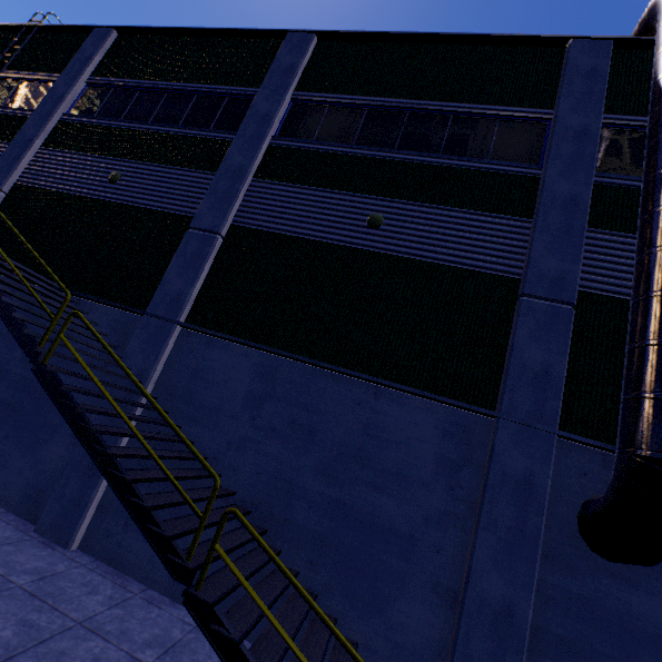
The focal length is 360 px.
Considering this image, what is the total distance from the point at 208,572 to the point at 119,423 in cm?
354

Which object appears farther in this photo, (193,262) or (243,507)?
(193,262)

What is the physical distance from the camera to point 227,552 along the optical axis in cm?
492

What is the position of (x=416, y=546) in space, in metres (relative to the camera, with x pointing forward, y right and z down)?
(6.12, 1.47, 3.72)

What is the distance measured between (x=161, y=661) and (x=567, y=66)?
14.5m

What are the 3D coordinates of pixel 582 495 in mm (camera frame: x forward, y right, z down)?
(6032, 4203, 2763)

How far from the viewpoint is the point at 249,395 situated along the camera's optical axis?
7.53 meters

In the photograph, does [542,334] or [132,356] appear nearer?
[542,334]

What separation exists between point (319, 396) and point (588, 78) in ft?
32.7

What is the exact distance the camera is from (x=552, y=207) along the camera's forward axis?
777 cm

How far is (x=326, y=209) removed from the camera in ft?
29.3

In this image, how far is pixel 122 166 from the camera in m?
10.7

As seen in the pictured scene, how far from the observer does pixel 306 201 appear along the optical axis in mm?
9122

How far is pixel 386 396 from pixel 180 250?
6204 mm

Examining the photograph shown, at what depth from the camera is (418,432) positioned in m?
6.77

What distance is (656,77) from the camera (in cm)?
746

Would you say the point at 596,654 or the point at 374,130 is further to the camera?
the point at 374,130

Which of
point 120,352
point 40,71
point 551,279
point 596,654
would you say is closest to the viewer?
point 596,654

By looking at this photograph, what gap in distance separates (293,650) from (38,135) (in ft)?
51.2

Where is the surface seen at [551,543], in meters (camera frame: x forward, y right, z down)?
(5.86, 3.59, 3.48)

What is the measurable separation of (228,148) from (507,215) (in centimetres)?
753

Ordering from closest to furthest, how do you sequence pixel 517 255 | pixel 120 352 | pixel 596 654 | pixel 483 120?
pixel 596 654 → pixel 517 255 → pixel 120 352 → pixel 483 120

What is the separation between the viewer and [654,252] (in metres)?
5.97
